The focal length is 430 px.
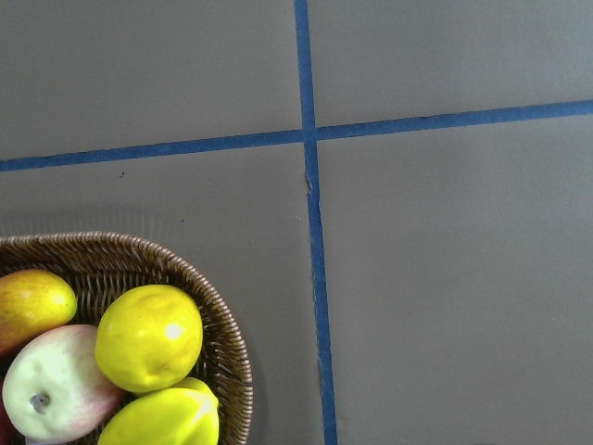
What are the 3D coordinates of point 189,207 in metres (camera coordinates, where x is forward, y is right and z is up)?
(0.351, -0.089, 0.011)

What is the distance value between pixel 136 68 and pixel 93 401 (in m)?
0.26

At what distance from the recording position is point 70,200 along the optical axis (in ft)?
1.20

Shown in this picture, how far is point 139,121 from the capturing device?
355 mm

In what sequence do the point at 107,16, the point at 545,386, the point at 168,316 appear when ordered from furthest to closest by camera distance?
1. the point at 107,16
2. the point at 545,386
3. the point at 168,316

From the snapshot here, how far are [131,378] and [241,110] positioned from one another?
21.1cm

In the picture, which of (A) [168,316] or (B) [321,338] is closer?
(A) [168,316]

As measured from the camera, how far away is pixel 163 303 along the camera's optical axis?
0.960ft

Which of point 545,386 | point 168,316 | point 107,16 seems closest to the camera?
point 168,316

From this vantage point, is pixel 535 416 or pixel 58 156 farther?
pixel 58 156

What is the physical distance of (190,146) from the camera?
0.35m

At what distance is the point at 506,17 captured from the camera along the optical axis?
1.036 feet

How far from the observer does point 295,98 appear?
33.8 centimetres

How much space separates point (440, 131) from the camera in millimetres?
324

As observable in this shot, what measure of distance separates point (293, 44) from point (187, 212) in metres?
0.16

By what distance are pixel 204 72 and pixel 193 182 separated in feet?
0.29

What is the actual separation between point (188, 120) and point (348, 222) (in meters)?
0.15

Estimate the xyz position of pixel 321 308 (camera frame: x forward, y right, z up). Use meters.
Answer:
(0.339, 0.019, -0.069)

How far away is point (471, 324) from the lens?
0.33 m

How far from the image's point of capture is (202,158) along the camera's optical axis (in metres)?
0.35

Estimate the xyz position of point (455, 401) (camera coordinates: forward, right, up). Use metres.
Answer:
(0.328, 0.121, -0.138)

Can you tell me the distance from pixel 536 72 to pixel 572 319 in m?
0.18
